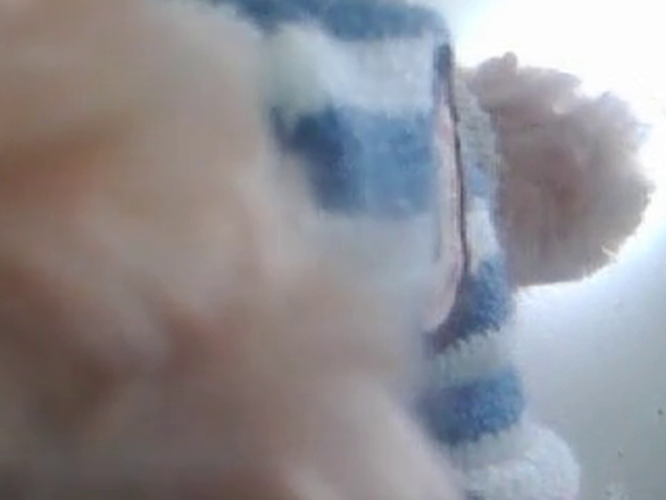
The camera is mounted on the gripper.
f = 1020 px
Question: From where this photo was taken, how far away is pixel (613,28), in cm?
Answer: 88.1

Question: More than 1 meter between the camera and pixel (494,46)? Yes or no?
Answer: No.

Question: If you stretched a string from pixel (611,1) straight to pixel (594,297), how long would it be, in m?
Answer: 0.429

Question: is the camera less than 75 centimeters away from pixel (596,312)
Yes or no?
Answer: Yes.

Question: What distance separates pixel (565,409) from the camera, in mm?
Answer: 499

